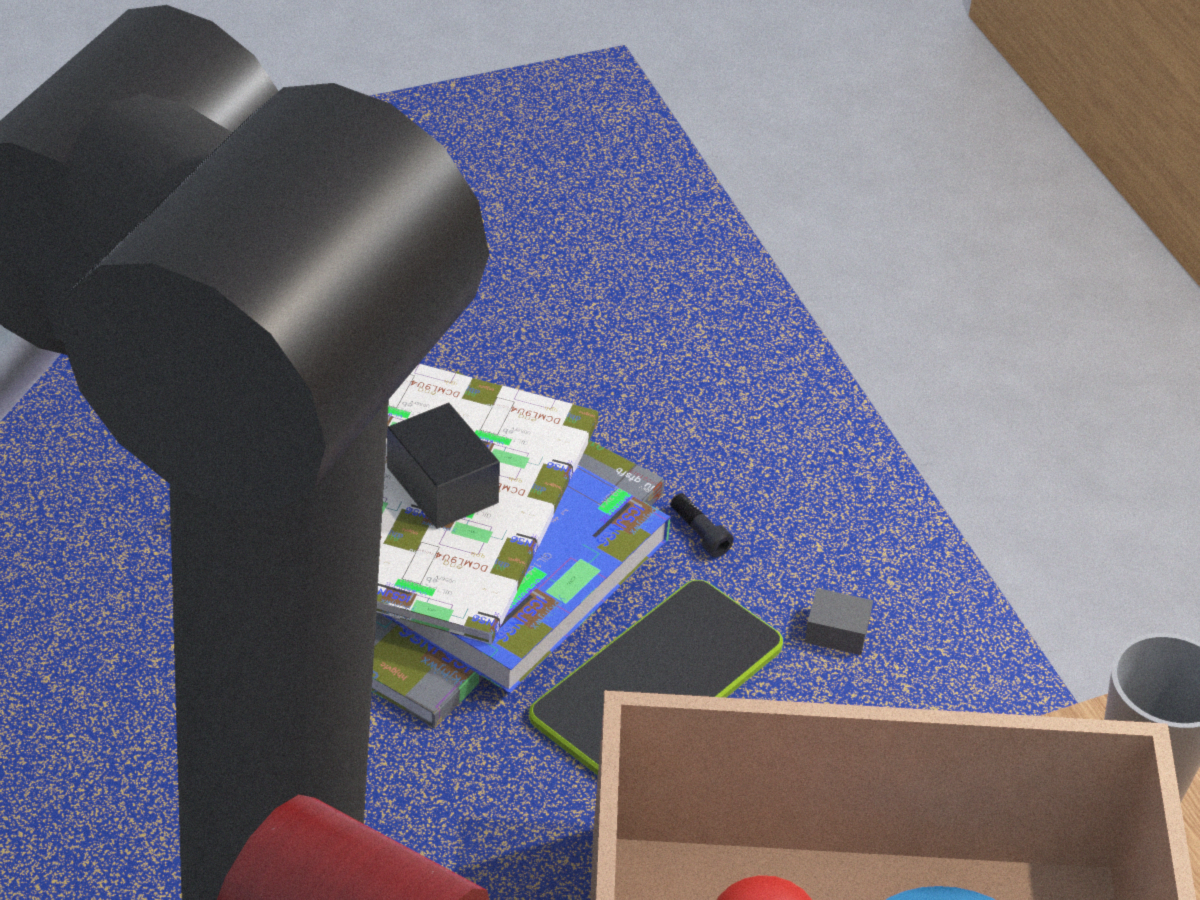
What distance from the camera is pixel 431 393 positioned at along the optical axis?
1614mm

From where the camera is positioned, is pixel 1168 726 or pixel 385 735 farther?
pixel 385 735

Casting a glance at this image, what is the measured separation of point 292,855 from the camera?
752 millimetres

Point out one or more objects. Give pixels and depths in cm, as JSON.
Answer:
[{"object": "bolt", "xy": [703, 526], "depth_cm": 158.6}, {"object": "phone", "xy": [659, 660], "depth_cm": 151.4}]

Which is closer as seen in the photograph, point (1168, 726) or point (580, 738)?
point (1168, 726)

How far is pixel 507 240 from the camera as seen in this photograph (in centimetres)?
179.6

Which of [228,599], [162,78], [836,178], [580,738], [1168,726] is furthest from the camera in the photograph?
[836,178]

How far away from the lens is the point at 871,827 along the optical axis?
1.409 meters

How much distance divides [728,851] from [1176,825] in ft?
0.837

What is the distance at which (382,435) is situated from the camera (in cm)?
88.6

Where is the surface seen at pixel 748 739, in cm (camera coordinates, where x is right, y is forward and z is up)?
(7.9, 135.9, -15.5)

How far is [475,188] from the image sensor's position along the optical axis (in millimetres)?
1836

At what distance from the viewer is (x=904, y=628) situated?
1.553 m

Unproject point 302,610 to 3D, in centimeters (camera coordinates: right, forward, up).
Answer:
(-10.7, 91.5, -5.8)

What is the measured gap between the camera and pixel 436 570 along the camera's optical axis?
59.28 inches

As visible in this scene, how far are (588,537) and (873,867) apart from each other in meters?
0.271

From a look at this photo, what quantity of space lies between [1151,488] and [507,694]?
5.193ft

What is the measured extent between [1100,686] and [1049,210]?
2.634 ft
